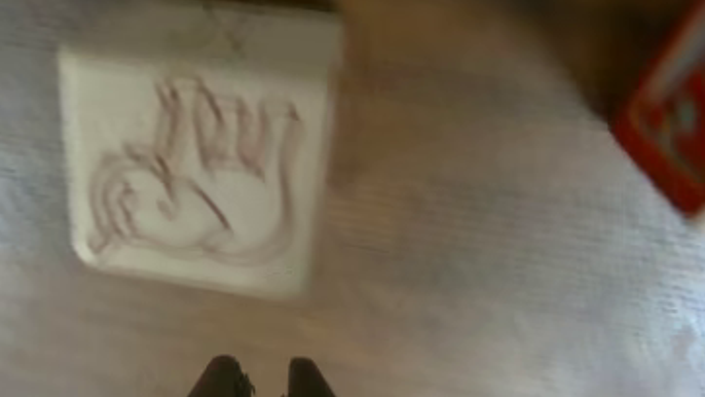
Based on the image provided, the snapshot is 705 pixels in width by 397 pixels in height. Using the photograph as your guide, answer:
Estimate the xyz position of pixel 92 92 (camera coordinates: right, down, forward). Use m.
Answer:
(-0.029, -0.012, 0.067)

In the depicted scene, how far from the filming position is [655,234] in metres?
0.11

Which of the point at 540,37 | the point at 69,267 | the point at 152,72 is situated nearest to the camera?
the point at 152,72

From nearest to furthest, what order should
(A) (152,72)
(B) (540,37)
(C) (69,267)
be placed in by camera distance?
(A) (152,72)
(B) (540,37)
(C) (69,267)

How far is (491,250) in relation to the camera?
0.362 feet

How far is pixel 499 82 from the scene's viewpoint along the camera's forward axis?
0.10 meters

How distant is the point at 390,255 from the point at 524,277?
0.89 inches

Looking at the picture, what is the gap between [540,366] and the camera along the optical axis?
0.397ft

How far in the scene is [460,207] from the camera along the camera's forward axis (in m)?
0.11

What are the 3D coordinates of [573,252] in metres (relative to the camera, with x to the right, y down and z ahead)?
(0.035, 0.008, 0.110)

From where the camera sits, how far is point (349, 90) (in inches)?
3.88

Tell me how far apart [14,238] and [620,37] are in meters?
0.11

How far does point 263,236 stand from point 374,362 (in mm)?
57

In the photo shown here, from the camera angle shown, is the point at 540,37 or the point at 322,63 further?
the point at 540,37

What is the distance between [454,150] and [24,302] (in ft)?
0.29

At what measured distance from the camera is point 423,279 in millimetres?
114

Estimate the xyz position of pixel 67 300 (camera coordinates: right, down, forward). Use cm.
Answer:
(-5.7, 2.1, 12.1)

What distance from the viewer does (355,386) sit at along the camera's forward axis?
0.413ft

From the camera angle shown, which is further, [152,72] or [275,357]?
[275,357]

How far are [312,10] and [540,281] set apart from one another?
0.06m

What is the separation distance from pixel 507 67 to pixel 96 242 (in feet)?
0.21

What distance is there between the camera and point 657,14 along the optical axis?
0.09m

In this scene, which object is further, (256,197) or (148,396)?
(148,396)
